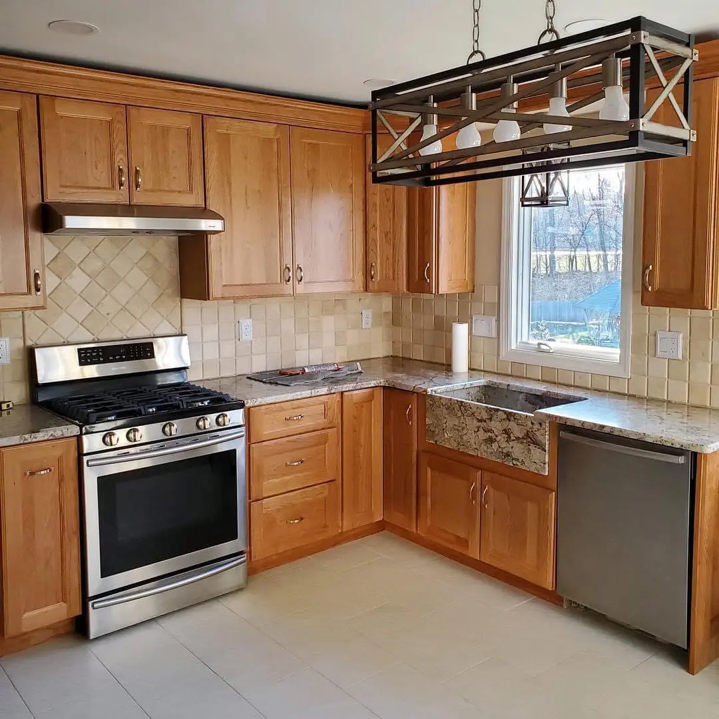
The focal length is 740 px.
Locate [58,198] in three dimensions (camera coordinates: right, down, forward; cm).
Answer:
(-127, -68, 309)

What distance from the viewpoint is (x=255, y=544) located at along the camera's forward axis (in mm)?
3531

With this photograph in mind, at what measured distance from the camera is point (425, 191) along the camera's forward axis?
4.05 m

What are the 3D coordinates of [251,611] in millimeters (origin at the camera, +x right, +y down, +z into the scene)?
(-473, 1109, 3234)

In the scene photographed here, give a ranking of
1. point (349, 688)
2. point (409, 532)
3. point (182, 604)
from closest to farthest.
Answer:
point (349, 688) → point (182, 604) → point (409, 532)

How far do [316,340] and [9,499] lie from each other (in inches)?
79.2

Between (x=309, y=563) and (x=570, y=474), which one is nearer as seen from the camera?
(x=570, y=474)

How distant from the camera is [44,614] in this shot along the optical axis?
9.51ft

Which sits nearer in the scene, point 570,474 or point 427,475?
point 570,474

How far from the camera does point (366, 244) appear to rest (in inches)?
164

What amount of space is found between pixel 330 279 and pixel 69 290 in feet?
4.40

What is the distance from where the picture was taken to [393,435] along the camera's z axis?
13.0 ft

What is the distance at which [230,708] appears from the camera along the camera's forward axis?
8.34 feet

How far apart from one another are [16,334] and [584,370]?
106 inches

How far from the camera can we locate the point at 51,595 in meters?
2.91

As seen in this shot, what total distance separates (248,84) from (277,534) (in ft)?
7.19

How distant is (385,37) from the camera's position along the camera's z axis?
2.77 meters

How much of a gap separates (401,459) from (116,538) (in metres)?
1.53

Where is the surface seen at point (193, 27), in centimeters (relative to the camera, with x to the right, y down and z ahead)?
(-60, -119, 264)

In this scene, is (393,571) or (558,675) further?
(393,571)

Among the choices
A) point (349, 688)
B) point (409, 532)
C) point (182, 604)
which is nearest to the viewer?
point (349, 688)

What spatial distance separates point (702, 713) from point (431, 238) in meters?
2.53

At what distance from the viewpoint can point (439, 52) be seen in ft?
9.82
